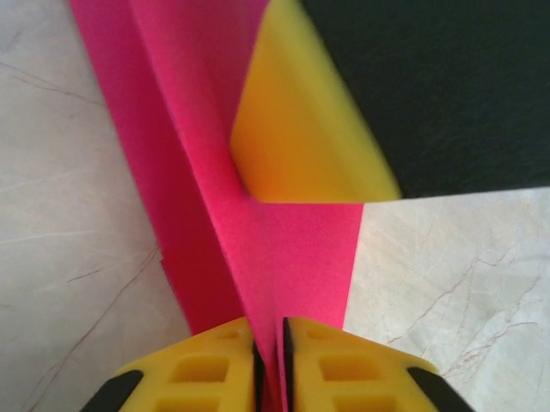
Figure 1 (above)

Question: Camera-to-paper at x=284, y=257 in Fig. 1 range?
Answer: 111 mm

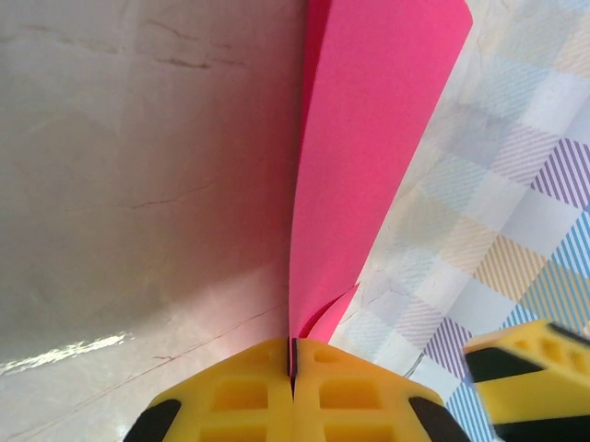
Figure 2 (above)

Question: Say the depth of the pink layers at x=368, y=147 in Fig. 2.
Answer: 122 mm

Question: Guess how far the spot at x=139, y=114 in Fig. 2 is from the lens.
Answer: 61 mm

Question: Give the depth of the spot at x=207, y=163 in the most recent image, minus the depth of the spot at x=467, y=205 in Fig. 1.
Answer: -100 mm

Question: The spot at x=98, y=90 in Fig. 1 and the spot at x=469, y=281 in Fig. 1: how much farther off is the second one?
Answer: 68 mm

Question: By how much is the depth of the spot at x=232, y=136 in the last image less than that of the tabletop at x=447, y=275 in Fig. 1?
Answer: 75 mm

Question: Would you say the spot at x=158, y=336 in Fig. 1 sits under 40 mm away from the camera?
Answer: no

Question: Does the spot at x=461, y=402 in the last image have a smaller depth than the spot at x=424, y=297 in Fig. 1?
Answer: no

